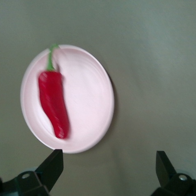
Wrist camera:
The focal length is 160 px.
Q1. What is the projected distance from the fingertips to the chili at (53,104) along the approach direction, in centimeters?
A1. 13.0

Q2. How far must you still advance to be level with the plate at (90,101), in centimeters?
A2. 14.2

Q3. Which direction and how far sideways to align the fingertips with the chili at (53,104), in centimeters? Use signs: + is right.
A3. -11.1

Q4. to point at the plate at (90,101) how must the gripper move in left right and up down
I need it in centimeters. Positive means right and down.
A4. (-4.6, -4.6)

